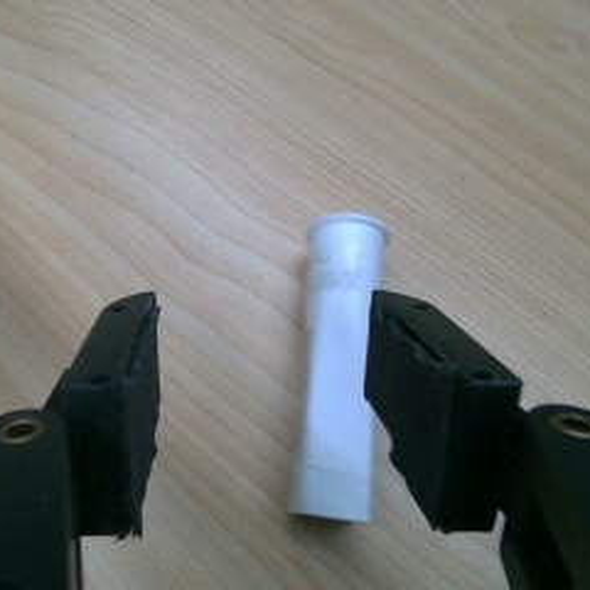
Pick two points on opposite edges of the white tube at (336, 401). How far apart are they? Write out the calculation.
Actual size ≈ 8.7 cm
Endpoints: (330, 517), (346, 215)
Apparent size = √((346 - 330)² + (517 - 215)²) = 302 px
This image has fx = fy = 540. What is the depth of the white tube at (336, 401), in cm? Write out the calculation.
Depth = focal length × actual size / apparent size = 540 × 8.7 / 302 = 15.6 cm
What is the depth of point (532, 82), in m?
0.225
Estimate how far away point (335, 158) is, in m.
0.205
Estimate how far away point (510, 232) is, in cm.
19.4
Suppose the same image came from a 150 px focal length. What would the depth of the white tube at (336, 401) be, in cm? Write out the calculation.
Depth = focal length × actual size / apparent size = 150 × 8.7 / 302 = 4.3 cm
